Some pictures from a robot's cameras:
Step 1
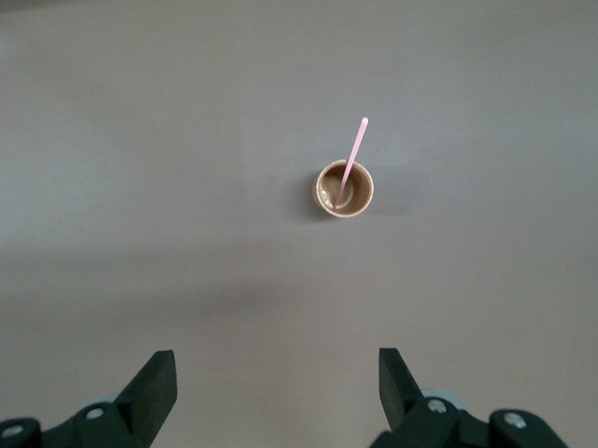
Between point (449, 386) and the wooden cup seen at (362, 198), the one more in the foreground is the wooden cup seen at (362, 198).
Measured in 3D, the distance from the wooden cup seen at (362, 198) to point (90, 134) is 475 mm.
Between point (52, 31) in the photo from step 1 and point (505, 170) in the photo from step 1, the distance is 808 mm.
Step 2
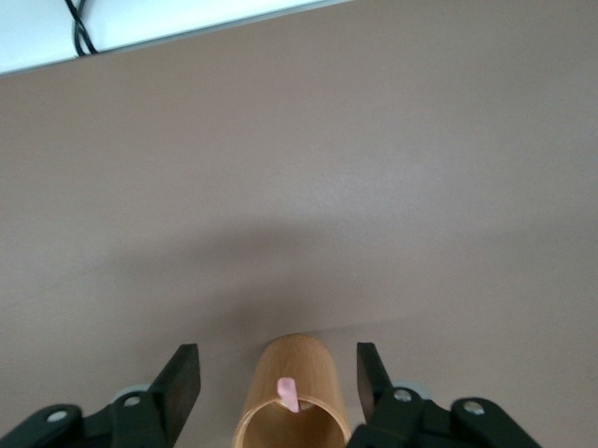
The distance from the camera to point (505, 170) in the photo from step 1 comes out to 630 mm.
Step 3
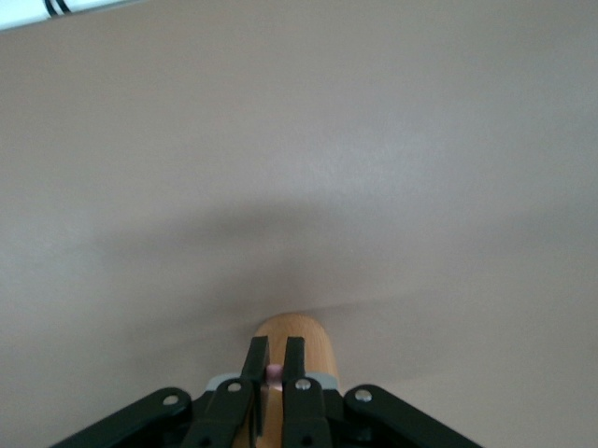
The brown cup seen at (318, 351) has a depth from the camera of 292 mm.
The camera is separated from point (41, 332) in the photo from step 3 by 352 mm.
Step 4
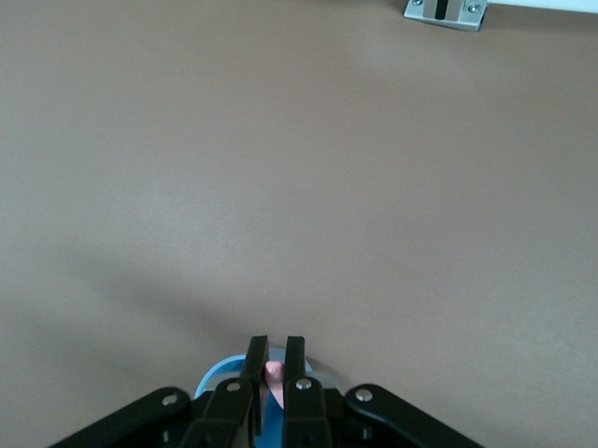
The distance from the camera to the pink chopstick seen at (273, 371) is 140 mm.
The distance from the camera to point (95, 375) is 362 mm.
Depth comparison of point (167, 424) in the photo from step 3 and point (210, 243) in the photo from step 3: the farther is point (210, 243) in the photo from step 3.
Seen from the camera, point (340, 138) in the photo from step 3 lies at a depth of 335 mm.
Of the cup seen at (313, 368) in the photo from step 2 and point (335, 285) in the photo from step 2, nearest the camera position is the cup seen at (313, 368) in the photo from step 2.
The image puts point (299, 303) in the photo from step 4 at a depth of 340 mm.
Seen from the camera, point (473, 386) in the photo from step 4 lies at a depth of 294 mm.
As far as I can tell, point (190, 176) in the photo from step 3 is 339 mm from the camera.
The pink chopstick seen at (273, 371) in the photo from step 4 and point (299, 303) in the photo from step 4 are 201 mm apart.
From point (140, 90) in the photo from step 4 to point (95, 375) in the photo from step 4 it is 333 mm.
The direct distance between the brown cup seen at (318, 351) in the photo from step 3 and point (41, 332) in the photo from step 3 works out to 276 mm.
